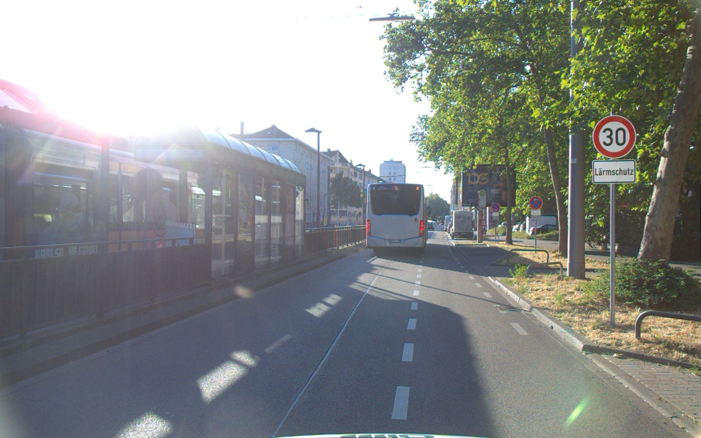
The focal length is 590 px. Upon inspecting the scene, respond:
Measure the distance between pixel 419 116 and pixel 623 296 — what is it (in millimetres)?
63391

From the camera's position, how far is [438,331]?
831 centimetres

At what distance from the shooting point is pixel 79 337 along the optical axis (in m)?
6.67

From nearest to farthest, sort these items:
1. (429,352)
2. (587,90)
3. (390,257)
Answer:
(429,352), (587,90), (390,257)

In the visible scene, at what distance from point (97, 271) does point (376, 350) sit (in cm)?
365

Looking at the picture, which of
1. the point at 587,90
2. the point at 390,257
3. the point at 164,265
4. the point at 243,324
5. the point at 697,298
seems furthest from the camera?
the point at 390,257

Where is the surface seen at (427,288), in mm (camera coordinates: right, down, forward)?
(1669, 1630, 13854)

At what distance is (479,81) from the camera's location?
822 inches

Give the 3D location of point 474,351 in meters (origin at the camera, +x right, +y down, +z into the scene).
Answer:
(1.44, 1.57, 7.17)

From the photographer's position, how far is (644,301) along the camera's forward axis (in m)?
9.95

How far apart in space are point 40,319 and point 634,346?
6771 millimetres

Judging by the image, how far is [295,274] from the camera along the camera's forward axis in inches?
619

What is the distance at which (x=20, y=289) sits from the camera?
6038 millimetres

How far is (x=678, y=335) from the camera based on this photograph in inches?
288

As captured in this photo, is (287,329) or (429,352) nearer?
(429,352)

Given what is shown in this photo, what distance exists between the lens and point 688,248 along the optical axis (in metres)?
26.6

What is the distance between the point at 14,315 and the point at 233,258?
666 centimetres

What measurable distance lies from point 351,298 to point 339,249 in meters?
14.1

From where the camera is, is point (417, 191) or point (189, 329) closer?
point (189, 329)

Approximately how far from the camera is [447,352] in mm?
7061

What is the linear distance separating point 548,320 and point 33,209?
8.89 metres

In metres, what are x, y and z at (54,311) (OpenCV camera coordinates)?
(-3.41, 1.04, 6.66)

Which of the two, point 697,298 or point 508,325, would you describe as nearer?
point 508,325
